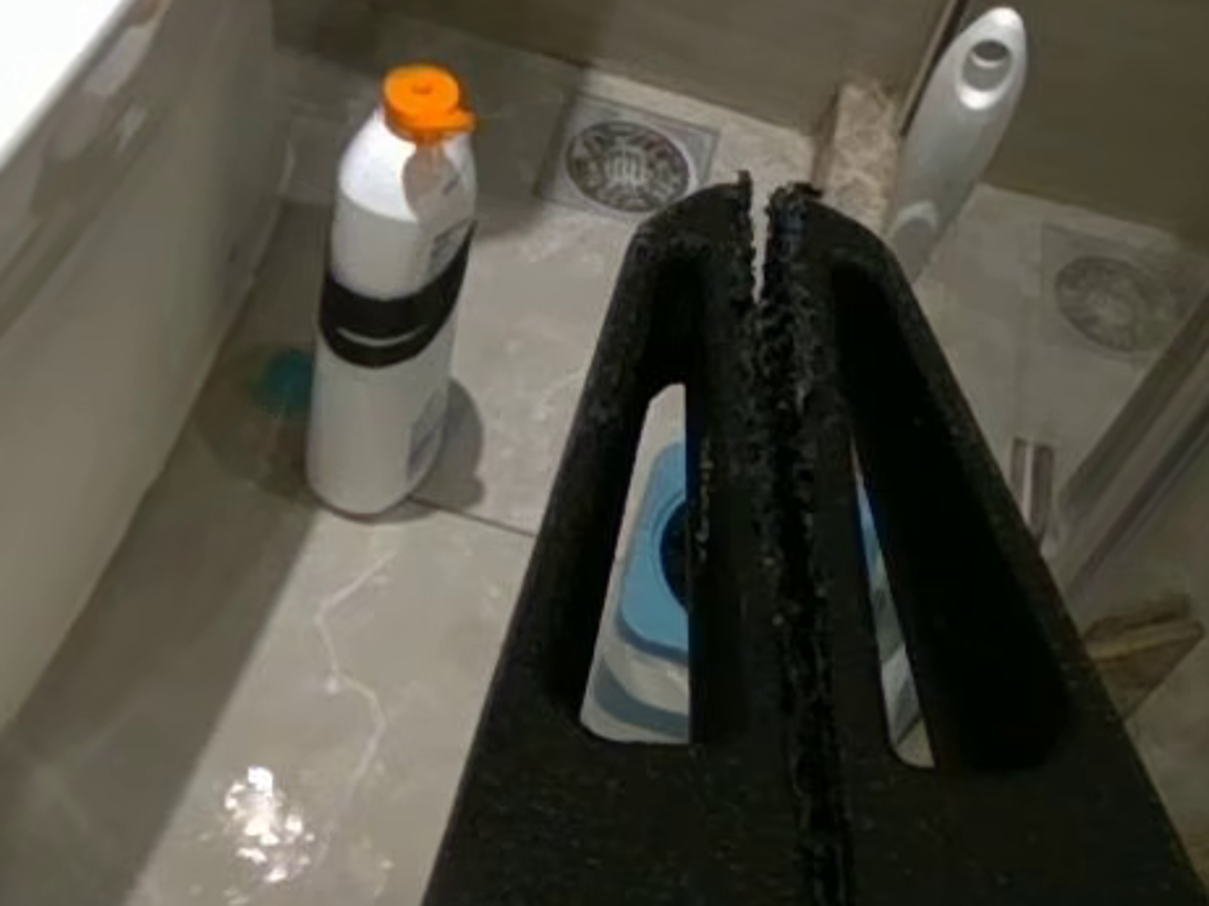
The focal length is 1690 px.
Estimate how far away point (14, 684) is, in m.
0.786
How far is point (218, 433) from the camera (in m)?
0.915
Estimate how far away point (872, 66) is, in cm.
107.8
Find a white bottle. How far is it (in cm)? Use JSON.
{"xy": [388, 302], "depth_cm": 75.5}
